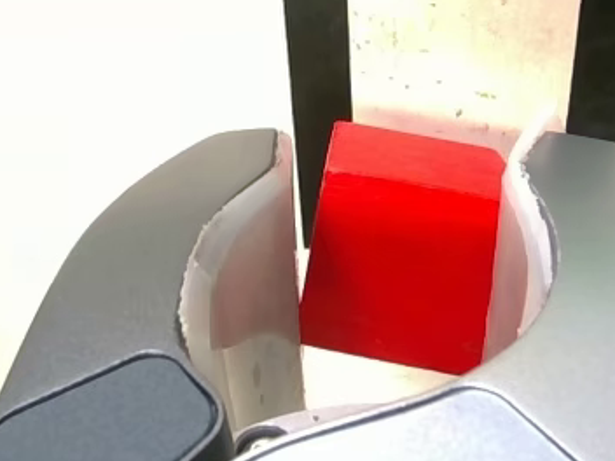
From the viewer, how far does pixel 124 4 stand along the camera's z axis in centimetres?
19.6

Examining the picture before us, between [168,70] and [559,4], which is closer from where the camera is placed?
[559,4]

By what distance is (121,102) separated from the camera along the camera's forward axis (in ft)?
0.698

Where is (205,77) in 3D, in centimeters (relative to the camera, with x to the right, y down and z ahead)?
(-3.1, -4.6, 20.4)

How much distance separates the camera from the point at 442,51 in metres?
0.190

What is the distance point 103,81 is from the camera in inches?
8.26

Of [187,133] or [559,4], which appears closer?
[559,4]

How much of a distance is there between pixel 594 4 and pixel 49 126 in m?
0.168

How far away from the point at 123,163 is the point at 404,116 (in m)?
0.093

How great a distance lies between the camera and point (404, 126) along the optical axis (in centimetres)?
20.3

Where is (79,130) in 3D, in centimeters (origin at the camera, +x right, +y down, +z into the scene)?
(-7.5, -3.3, 22.0)

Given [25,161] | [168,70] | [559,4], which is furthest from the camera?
[25,161]

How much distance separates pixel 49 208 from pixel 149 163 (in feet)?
0.146

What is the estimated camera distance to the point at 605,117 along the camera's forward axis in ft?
0.634

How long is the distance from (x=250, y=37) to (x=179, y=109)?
0.033 meters

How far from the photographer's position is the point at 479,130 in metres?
0.200

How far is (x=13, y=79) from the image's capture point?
0.702ft
